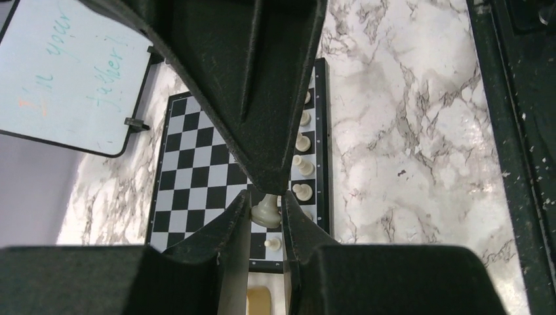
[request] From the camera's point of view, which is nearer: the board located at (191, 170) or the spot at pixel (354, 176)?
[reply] spot at pixel (354, 176)
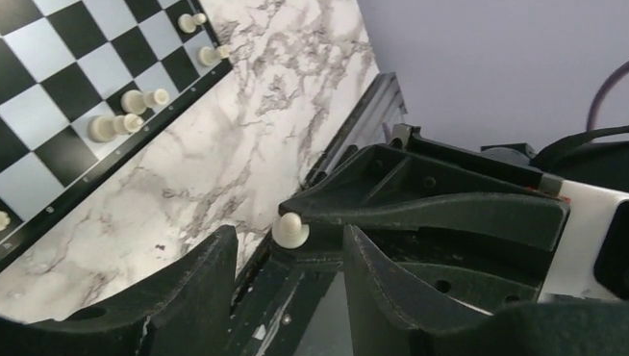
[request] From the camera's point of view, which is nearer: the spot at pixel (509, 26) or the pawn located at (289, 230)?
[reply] pawn located at (289, 230)
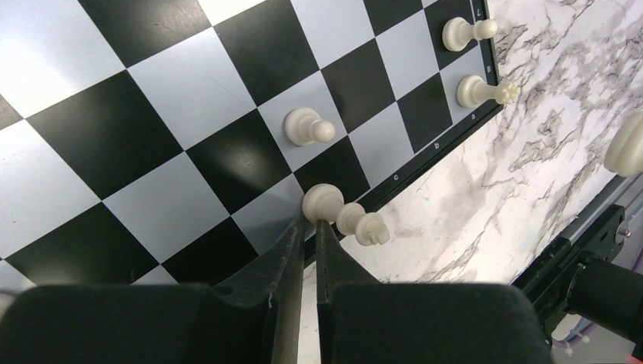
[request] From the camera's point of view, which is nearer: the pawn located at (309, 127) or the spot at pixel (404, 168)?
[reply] pawn located at (309, 127)
